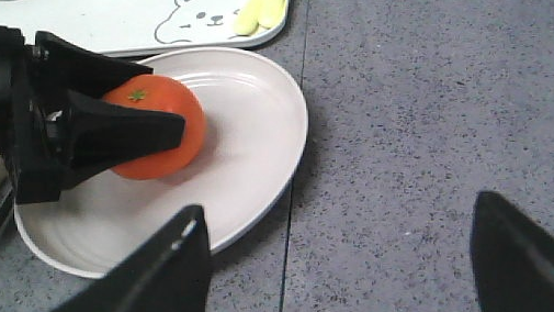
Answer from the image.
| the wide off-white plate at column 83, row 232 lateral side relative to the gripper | left |
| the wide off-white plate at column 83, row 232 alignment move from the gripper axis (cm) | left: 16.7, then down: 13.9 |
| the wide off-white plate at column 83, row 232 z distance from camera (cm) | 35.2 |
